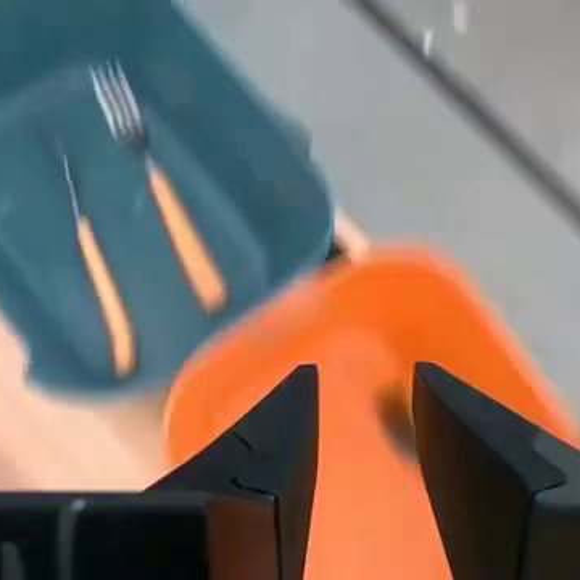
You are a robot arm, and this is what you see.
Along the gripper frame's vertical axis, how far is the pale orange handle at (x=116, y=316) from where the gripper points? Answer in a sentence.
The up/down move of the end effector in its own frame that lines it up with the pale orange handle at (x=116, y=316) is 8 centimeters down.
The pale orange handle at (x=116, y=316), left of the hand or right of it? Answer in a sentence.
Compared with the jaws, the pale orange handle at (x=116, y=316) is off to the left.
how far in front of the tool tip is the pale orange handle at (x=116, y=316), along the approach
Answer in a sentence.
The fingertips would come level with the pale orange handle at (x=116, y=316) after a forward move of 23 centimeters.
